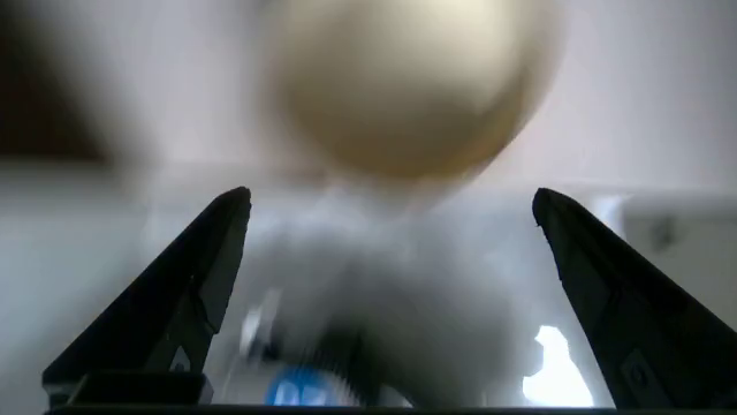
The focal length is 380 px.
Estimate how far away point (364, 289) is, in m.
0.679
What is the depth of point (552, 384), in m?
0.603
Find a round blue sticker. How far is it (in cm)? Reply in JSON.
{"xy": [297, 390], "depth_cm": 46.1}
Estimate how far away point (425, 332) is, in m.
0.654
